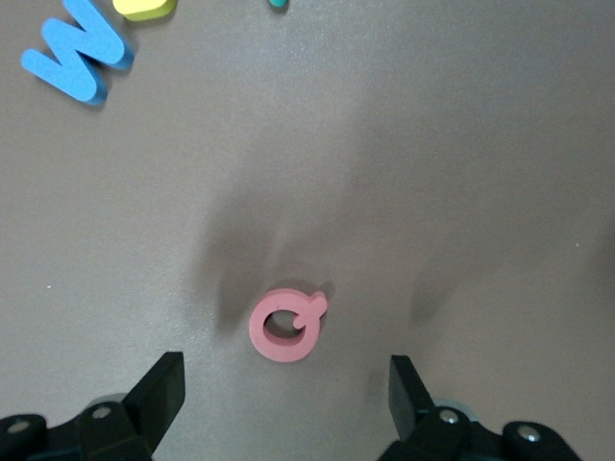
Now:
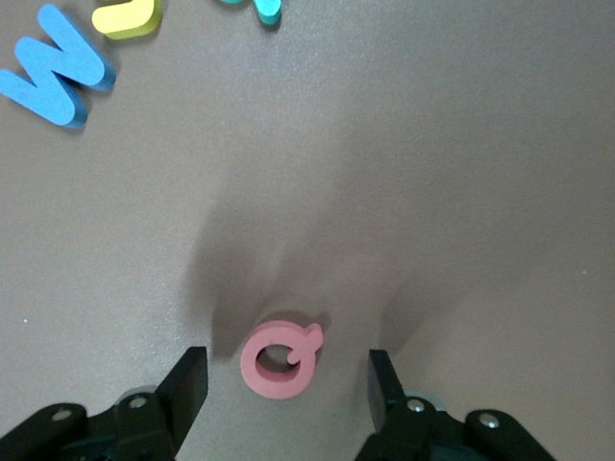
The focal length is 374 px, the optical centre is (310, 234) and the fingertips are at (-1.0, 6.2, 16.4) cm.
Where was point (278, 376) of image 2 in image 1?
[285, 341]
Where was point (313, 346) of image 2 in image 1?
[318, 312]
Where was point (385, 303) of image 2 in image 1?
[392, 283]
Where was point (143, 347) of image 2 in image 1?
[158, 312]
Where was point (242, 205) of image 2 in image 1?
[251, 178]
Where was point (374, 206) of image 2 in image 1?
[384, 193]
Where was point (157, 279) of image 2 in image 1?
[171, 249]
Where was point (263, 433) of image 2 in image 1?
[270, 396]
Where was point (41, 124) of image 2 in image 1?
[65, 101]
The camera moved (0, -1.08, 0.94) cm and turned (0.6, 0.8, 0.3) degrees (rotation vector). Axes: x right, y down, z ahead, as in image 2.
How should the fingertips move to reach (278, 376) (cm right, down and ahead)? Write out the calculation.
In image 1: (285, 341)
Lens distortion: small
With the camera's turn undone = (285, 341) rotated by (-0.6, -0.8, -0.3) degrees = (280, 346)
Disparity in y = 346 - 376 = -30 px
Pixels from centre = 346 - 234 = 112 px
Depth = (focal length * move down - pixels from centre * move ahead) / disparity = (374 * (-1.08) - 112 * 0.94) / (-30) = (-403.92 - 105.28) / (-30) = -509.2 / (-30) = 17.0 cm
Right of the camera = (x - centre x) * depth / focal length = (278 - 310) * 17.0 / 374 = -1.5 cm
Down from the camera = (y - centre y) * depth / focal length = (376 - 234) * 17.0 / 374 = 6.5 cm
Offset = (right, down, depth) - fingertips = (-1.5, 6.5, 17.0) - (-1.0, 6.2, 16.4) = (-0.5, 0.3, 0.6) cm
Would closing now pinch that exact spot? maybe
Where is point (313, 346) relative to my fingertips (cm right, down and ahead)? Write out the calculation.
In image 1: (318, 312)
Lens distortion: small
With the camera's turn undone = (318, 312) rotated by (-0.6, -0.8, -0.3) degrees = (313, 316)
Disparity in y = 316 - 346 = -30 px
Pixels from centre = 316 - 234 = 82 px
Depth = (focal length * move down - pixels from centre * move ahead) / disparity = (374 * (-1.08) - 82 * 0.94) / (-30) = (-403.92 - 77.08) / (-30) = -481 / (-30) = 16.0 cm
Right of the camera = (x - centre x) * depth / focal length = (313 - 310) * 16.0 / 374 = 0.1 cm
Down from the camera = (y - centre y) * depth / focal length = (346 - 234) * 16.0 / 374 = 4.8 cm
Offset = (right, down, depth) - fingertips = (0.1, 4.8, 16.0) - (-1.0, 6.2, 16.4) = (1.1, -1.4, -0.4) cm
Would closing now pinch that exact spot? maybe
